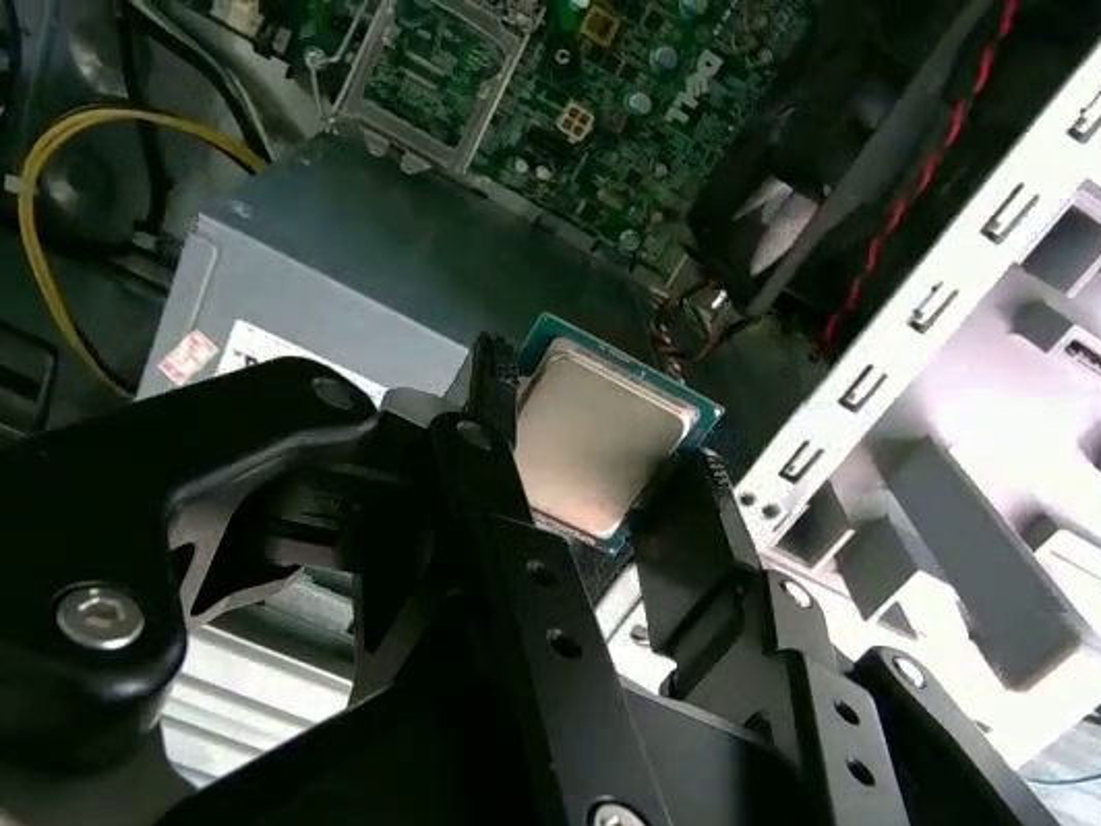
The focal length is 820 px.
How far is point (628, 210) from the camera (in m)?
0.317
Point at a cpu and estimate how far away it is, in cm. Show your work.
Position in the image: (597, 431)
Edges: (548, 516), (633, 359)
Apparent size = √((633 − 548)² + (516 − 359)²) = 179 px
True size ≈ 3.4 cm
Distance = focal length × true size / apparent size = 820 × 3.4 / 179 = 15.6 cm
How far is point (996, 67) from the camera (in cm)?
16.2
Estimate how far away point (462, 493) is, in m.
0.098
